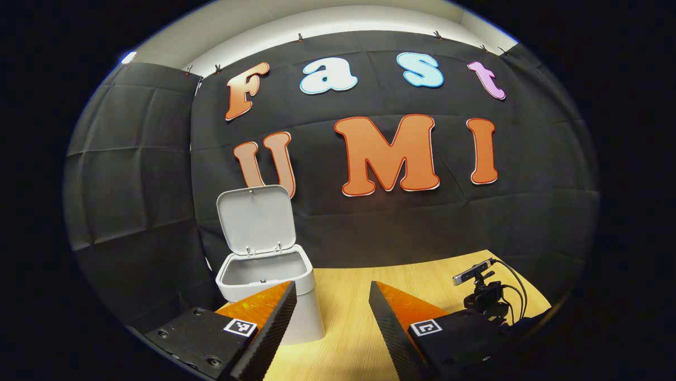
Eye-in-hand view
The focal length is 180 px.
<question>Give an estimate of the distance between the surface at (344,126) and the surface at (316,139). I need it in centimeters. Answer in a sentence.</question>
<answer>The distance separating the surface at (344,126) and the surface at (316,139) is roughly 12.2 cm.</answer>
<question>How far from the camera would you say the surface at (426,111) is in centimeters? Answer in a sentence.</question>
<answer>Measured from the camera, the surface at (426,111) is 57.1 cm away.</answer>
<question>please estimate depth for the surface at (344,126)
I need it in centimeters. Answer in a sentence.</question>
<answer>The z-distance from the camera to the surface at (344,126) is 63.8 cm.</answer>
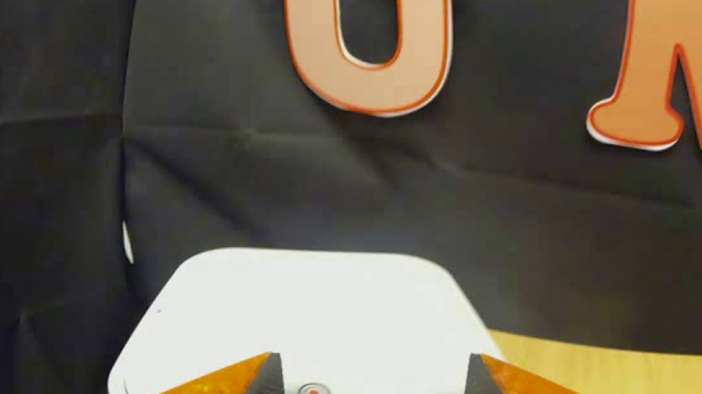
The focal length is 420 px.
<question>Give an estimate of the distance between the surface at (101,233) and the surface at (184,319). I need it in centimeters. Answer in a sentence.</question>
<answer>The distance separating the surface at (101,233) and the surface at (184,319) is roughly 66.5 cm.</answer>
<question>How far from the camera would you say the surface at (101,233) is in centimeters? Answer in a sentence.</question>
<answer>Measured from the camera, the surface at (101,233) is 74.5 cm away.</answer>
<question>please estimate depth for the surface at (577,249)
I need it in centimeters. Answer in a sentence.</question>
<answer>The z-distance from the camera to the surface at (577,249) is 52.3 cm.</answer>
